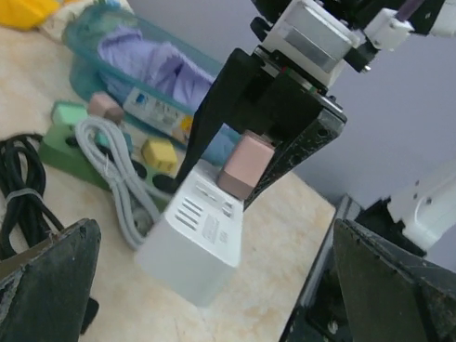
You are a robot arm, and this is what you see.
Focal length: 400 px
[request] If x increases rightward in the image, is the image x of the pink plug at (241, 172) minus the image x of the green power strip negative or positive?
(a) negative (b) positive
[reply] b
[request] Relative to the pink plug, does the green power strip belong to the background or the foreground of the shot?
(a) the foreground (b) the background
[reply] b
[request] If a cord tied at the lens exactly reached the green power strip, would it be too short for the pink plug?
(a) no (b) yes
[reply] a
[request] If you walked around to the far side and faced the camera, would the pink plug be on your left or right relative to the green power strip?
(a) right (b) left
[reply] b
